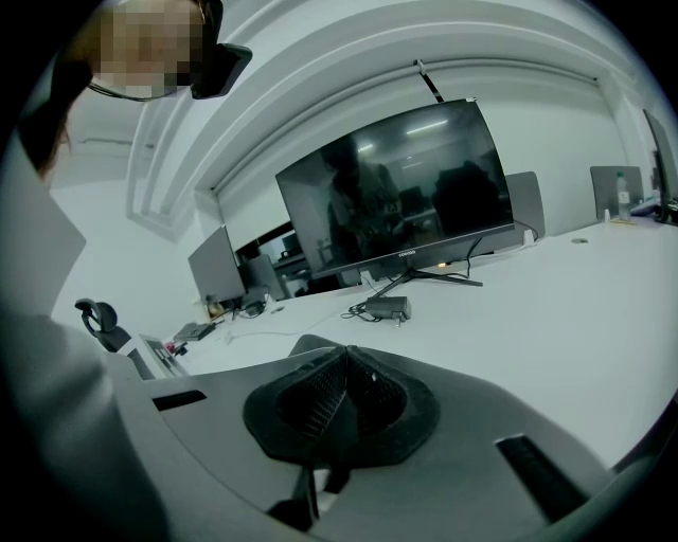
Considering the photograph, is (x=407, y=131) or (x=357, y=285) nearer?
(x=407, y=131)

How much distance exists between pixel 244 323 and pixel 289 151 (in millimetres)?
976

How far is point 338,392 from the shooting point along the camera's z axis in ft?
0.299

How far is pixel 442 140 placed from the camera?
280 millimetres

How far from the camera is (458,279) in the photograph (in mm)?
358

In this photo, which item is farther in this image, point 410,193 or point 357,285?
point 357,285

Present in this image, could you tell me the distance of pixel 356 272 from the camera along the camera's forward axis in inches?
23.59

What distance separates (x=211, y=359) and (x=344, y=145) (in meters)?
0.733

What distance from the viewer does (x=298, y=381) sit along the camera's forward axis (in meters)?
0.062

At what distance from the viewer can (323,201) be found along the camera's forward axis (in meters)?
0.418

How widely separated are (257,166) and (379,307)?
46.55 inches

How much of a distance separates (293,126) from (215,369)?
1.211 metres

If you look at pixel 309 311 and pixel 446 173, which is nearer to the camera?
pixel 446 173

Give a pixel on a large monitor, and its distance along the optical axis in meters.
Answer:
(397, 196), 0.359 meters

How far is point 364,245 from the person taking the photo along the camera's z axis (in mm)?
426

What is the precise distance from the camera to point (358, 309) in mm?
415

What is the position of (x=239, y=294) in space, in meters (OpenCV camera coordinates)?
(-0.544, 0.119, 0.720)

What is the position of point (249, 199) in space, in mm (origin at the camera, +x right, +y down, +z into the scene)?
(-696, -517, 982)
